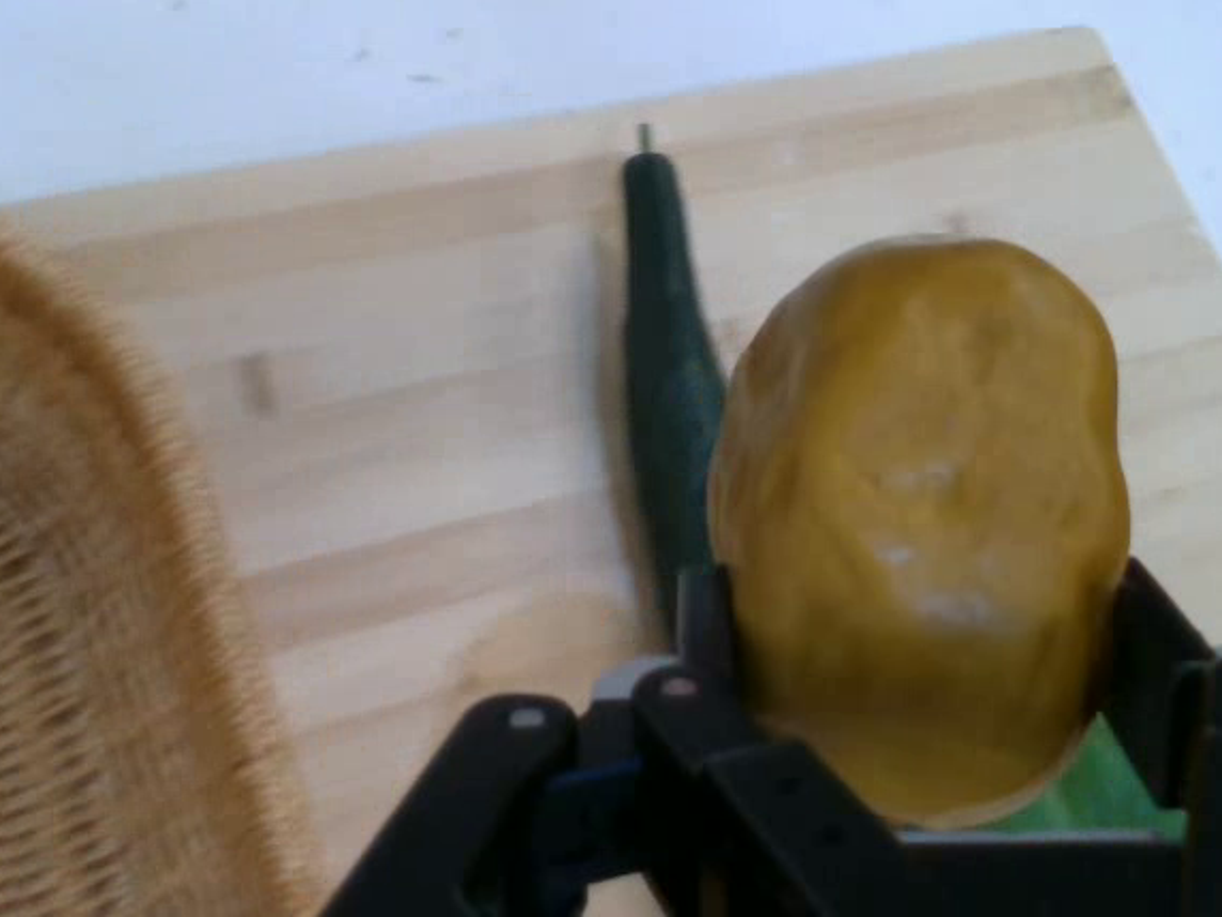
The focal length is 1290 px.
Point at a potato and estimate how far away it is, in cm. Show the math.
Position in the image: (923, 520)
Edge pixels: (731, 581), (1129, 525)
Size in pixels = sqrt((1129 - 731)**2 + (581 - 525)**2) = 402 px
Physical size ~ 5.2 cm
Distance from the camera = focal length * physical size / size in pixels = 1290 * 5.2 / 402 = 16.7 cm
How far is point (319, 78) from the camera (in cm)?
46.0
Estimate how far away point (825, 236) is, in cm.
46.0
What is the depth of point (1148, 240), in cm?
48.1
